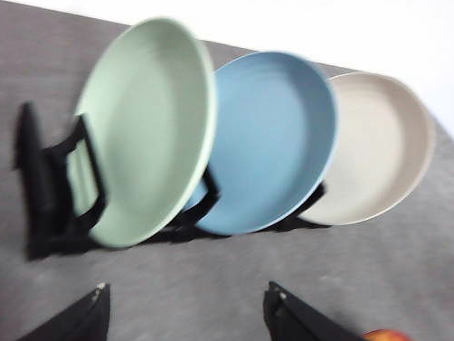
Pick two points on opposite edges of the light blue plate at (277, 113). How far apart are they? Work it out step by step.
Actual span ≈ 18.7 cm
Edges: (260, 229), (281, 54)
Span in pixels = √((281 - 260)² + (229 - 54)²) = 176 px
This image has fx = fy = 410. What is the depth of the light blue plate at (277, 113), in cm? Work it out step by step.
Distance from the camera = focal length · actual span / span in pixels = 410 · 18.7 / 176 = 43.6 cm
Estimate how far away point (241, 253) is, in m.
0.483
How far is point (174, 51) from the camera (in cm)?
35.8
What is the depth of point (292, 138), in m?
0.420
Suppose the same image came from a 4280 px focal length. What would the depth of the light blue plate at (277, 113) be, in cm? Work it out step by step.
Distance from the camera = focal length · actual span / span in pixels = 4280 · 18.7 / 176 = 454.8 cm
